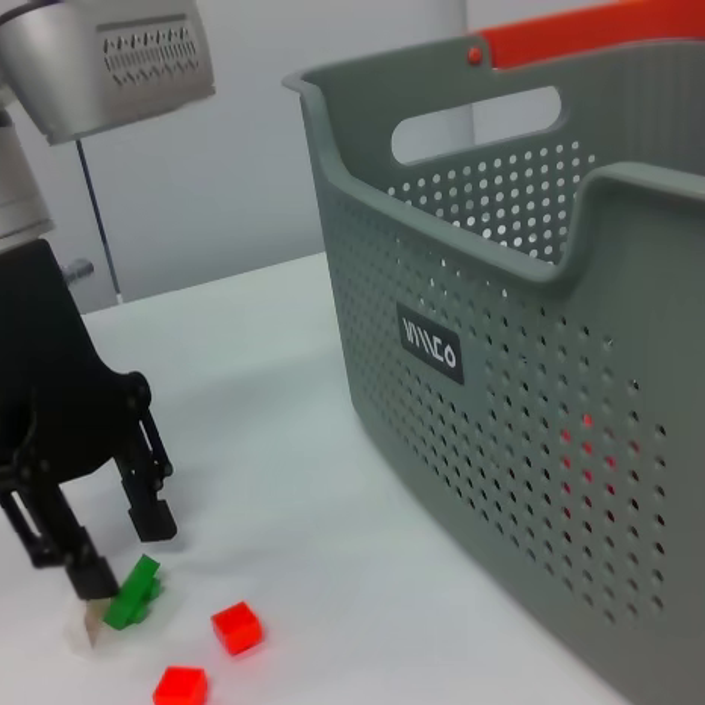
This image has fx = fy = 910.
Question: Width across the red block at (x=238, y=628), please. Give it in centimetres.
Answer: Side to side, the width of the red block at (x=238, y=628) is about 1.7 cm.

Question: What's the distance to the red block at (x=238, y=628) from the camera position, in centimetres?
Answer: The red block at (x=238, y=628) lies at roughly 37.9 cm from the camera.

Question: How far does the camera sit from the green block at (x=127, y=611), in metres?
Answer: The distance from the camera to the green block at (x=127, y=611) is 0.406 m.

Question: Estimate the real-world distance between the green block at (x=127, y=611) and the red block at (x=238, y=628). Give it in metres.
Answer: distance from the green block at (x=127, y=611) to the red block at (x=238, y=628) is roughly 0.058 m

